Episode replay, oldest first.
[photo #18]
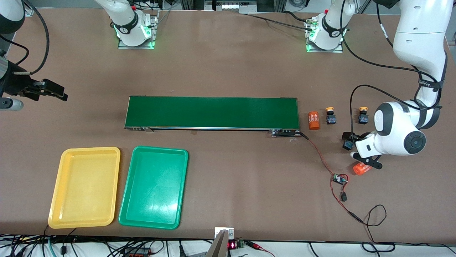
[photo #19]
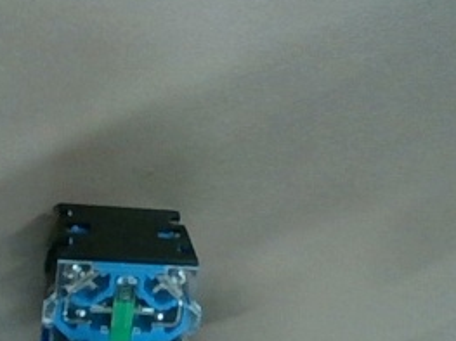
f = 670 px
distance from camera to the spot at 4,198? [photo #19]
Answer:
167 millimeters
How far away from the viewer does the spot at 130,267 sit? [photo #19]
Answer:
152 millimeters
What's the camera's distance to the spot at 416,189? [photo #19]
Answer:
194 millimeters
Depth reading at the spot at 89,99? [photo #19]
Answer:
162 millimeters
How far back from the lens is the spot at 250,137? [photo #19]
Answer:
176 millimeters
